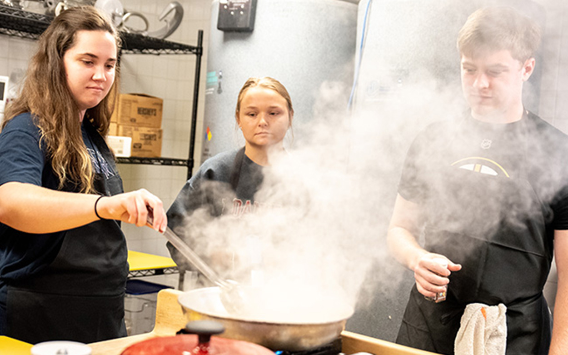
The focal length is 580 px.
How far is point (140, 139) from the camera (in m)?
3.225
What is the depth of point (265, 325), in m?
0.996
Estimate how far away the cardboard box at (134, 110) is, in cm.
315.6
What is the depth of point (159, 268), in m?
3.090
